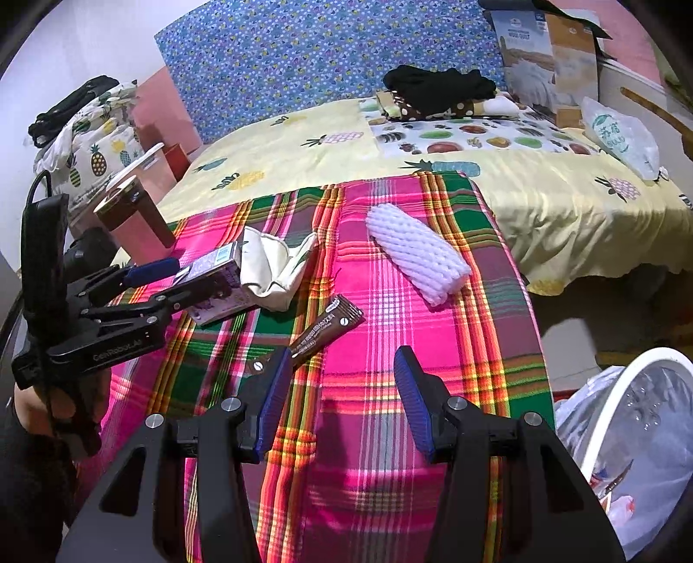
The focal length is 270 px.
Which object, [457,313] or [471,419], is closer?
[471,419]

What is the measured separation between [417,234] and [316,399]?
0.146 m

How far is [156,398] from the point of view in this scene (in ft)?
0.626

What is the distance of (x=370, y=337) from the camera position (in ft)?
0.625

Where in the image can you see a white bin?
(604, 415)

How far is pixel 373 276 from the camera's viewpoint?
0.746 feet

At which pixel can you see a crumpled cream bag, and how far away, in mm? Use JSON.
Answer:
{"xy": [273, 268], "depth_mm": 216}

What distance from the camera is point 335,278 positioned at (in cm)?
23.6

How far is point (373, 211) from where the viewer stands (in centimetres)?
24.2

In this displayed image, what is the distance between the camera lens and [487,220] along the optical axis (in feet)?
0.793

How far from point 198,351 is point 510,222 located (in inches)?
19.23

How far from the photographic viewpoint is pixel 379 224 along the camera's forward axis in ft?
0.770

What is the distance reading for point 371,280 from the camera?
0.735ft

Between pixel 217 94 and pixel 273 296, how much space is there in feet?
4.497

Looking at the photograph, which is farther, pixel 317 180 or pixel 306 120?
pixel 306 120

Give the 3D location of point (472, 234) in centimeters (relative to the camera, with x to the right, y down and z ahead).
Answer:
(13.0, -5.2, 23.3)

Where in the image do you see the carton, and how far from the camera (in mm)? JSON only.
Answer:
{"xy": [216, 268], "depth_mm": 200}

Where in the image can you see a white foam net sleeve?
(416, 255)

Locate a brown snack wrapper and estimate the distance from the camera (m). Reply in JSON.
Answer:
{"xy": [325, 329], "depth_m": 0.194}

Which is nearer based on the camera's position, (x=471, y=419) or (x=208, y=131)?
(x=471, y=419)

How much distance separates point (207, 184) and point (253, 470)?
0.834m

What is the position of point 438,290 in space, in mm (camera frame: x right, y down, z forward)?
(70, 2, 180)
